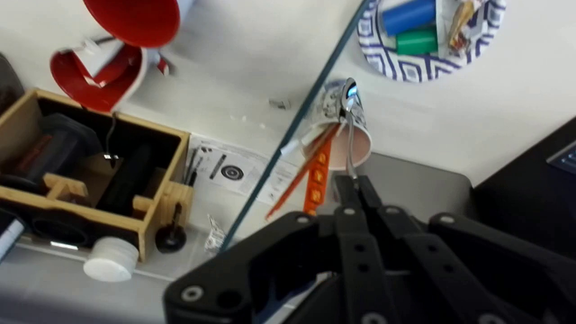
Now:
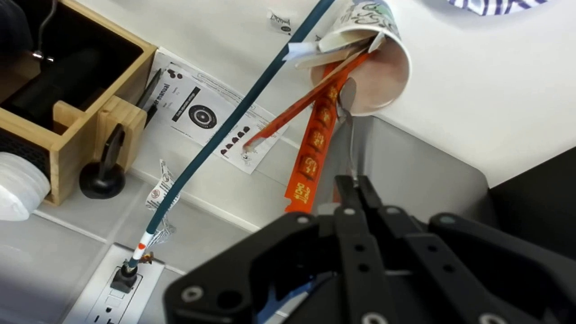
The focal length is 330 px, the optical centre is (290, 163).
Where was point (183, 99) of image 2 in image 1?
[215, 163]
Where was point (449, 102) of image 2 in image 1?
[419, 132]
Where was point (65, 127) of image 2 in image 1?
[142, 212]
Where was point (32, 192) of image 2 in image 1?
[130, 260]
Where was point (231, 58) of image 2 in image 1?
[245, 130]
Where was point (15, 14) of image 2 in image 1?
[89, 133]
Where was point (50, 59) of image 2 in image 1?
[116, 157]
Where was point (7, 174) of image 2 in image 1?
[114, 253]
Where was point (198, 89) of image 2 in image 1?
[225, 155]
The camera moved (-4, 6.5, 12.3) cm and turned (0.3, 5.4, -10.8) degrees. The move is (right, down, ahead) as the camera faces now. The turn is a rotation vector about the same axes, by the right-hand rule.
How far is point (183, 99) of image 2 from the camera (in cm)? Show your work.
Same point in image 1: (215, 163)
Lens distortion: small
With the camera's turn undone = (215, 163) rotated by (-0.3, -5.4, 10.8) degrees = (183, 147)
Shift in y = 147 − 99 = 48 px
Pixels from centre = 147 − 163 = -16 px
Depth = (focal length × move down − pixels from centre × move ahead) ÷ shift = (330 × 6.5 − (-16) × 12.3) ÷ 48 = (2145 − (-196.8)) ÷ 48 = 2341.8 ÷ 48 = 48.8 cm
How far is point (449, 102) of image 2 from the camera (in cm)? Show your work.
Same point in image 1: (419, 132)
Lens distortion: small
With the camera's turn undone = (419, 132) rotated by (-0.3, -5.4, 10.8) degrees = (388, 156)
Shift in x = 388 − 449 = -61 px
Pixels from centre = 388 − 290 = 98 px
Depth = (focal length × move right − pixels from centre × move ahead) ÷ shift = (330 × (-4) − 98 × 12.3) ÷ (-61) = (-1320 − 1205.4) ÷ (-61) = -2525.4 ÷ (-61) = 41.4 cm
